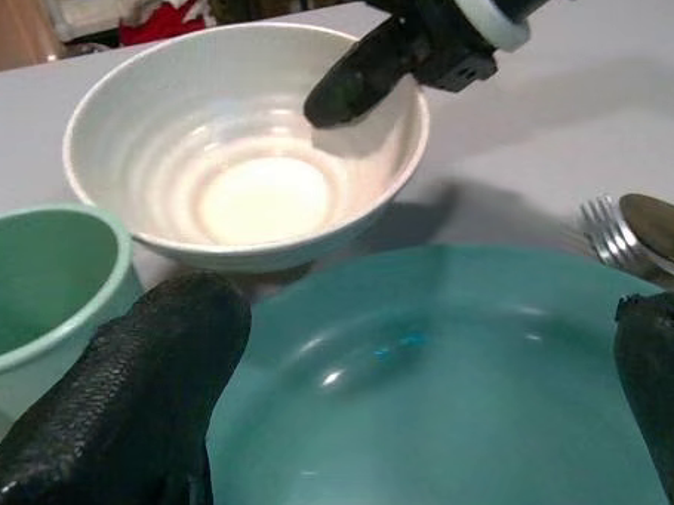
**is the spot at pixel 62,215 behind the spot at pixel 415,77 depth-wise
(Y/N)**
N

**is the spot at pixel 671,215 behind the spot at pixel 337,242 depth-wise
(Y/N)**
Y

**is the spot at pixel 212,150 behind the spot at pixel 588,141 depth-wise
(Y/N)**
N

